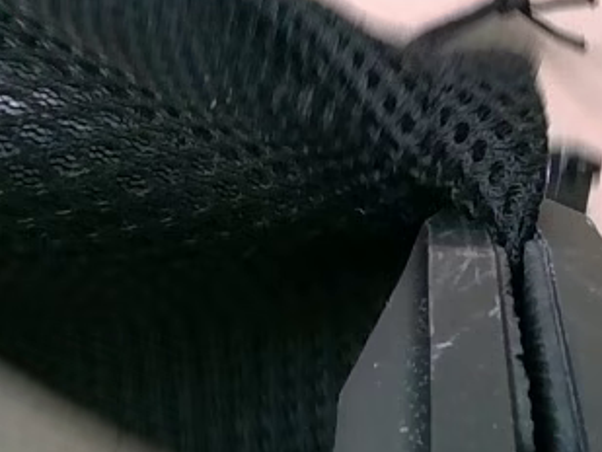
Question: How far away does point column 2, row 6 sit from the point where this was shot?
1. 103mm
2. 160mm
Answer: 1.

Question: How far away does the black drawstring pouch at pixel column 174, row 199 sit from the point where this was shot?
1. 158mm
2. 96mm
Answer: 2.

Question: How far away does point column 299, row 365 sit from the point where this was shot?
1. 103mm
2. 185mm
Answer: 1.

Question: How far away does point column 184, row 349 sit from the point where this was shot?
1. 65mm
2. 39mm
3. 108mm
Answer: 3.

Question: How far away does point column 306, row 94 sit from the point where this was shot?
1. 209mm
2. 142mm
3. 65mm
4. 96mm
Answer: 4.

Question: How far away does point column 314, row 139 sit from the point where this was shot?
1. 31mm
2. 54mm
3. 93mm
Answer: 3.

